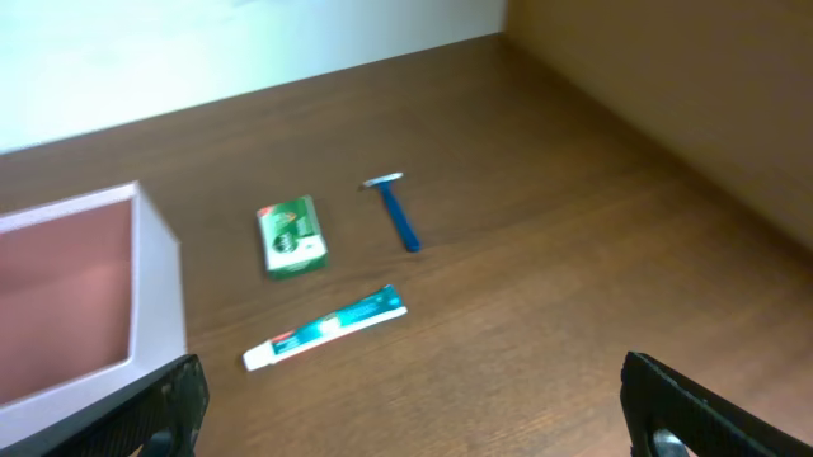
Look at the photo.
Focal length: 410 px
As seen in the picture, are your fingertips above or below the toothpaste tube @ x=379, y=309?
The fingertips appear below the toothpaste tube @ x=379, y=309 in the picture.

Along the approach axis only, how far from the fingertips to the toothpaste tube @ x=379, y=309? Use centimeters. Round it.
25 centimeters from the fingertips.

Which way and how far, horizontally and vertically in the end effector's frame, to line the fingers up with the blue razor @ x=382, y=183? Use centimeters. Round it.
The alignment correction needed for the blue razor @ x=382, y=183 in the tool frame is 3 centimeters to the left and 9 centimeters down.

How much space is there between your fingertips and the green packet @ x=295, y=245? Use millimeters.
I estimate 340 millimeters.

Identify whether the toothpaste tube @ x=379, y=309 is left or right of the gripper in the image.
Left, no doubt.

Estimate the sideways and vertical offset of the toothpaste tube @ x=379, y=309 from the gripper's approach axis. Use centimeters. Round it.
Go 2 centimeters to the left and 16 centimeters down.

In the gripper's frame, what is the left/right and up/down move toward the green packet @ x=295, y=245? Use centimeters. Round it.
The in-plane displacement from the gripper axis to the green packet @ x=295, y=245 amounts to 11 centimeters to the left and 12 centimeters down.

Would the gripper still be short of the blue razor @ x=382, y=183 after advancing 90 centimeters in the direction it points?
No

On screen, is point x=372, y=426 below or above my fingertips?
Point x=372, y=426 appears below the fingertips in the frame.

